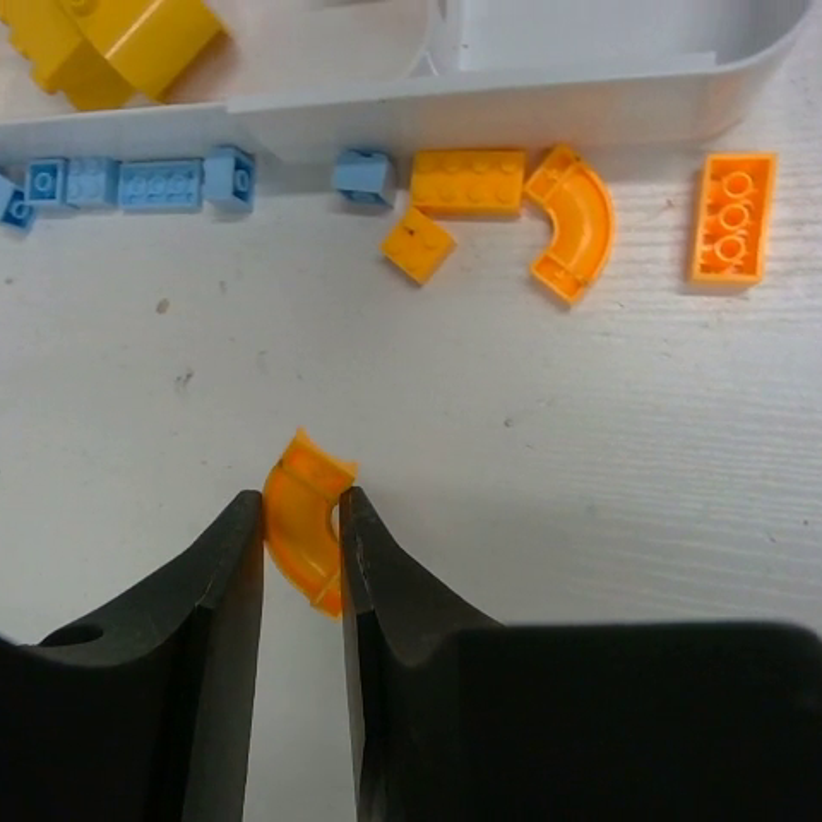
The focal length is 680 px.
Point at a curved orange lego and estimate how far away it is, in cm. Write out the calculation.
Position in the image: (565, 187)
Endpoints: (566, 145), (577, 303)
Span in pixels = sqrt((577 - 566)^2 + (303 - 145)^2) = 158 px
True span: about 4.3 cm
Distance from the camera = focal length * true span / span in pixels = 680 * 4.3 / 158 = 18.5 cm
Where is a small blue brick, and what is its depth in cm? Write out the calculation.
Position in the image: (165, 184)
Endpoints: (161, 161), (161, 211)
Span in pixels = 211 - 161 = 50 px
True span: about 1.8 cm
Distance from the camera = focal length * true span / span in pixels = 680 * 1.8 / 50 = 24.5 cm
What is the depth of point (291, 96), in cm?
17.4
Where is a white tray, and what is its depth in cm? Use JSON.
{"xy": [610, 93], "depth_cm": 15.4}
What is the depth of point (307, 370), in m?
0.219
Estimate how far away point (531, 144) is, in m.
0.187
